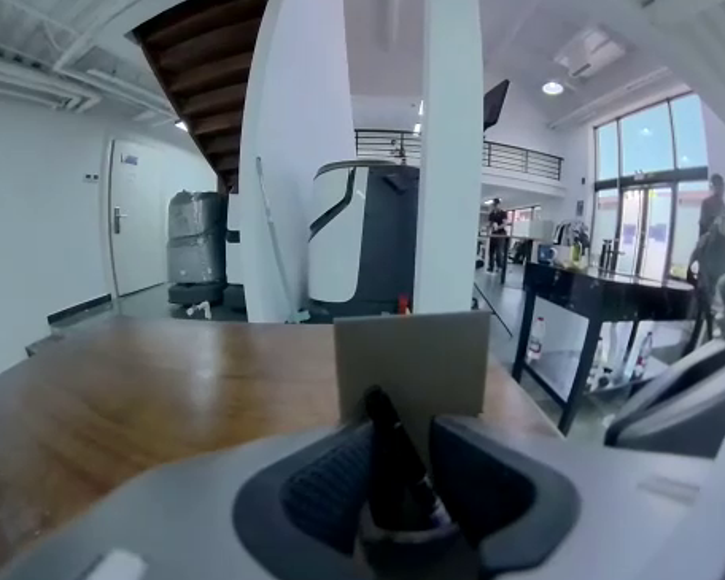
Query: What distance is the spot at pixel (512, 154) from the camera at, in centimeters?
Result: 542
Query: How far are the spot at pixel (410, 178) and the dark marker at (391, 463) from each other, in centimeters?
Result: 131
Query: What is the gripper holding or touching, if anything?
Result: A dark, pen-like object is between the gripper's fingers.
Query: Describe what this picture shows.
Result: A gripper with dark fingers is over a wooden table in a bright, white-walled room, with a staircase, large machines, a dark table, people and tall windows in the background.
Query: Depth reading at the spot at pixel (274, 185), in centimeters?
Result: 123
Query: Does the camera see the dark marker at (391, 463) from a shorter distance than the spot at pixel (554, 232)? Yes or no?
Result: yes
